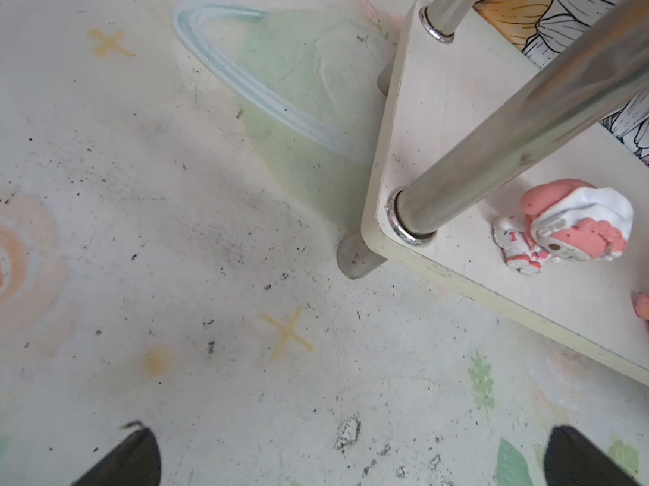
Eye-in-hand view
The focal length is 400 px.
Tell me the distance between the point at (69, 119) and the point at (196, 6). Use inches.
4.6 inches
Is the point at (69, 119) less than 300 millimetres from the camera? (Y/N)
Y
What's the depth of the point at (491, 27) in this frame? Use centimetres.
46.0 centimetres
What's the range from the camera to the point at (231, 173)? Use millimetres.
242 millimetres
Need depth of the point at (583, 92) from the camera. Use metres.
0.112 metres
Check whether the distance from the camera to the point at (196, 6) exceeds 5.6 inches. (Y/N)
Y
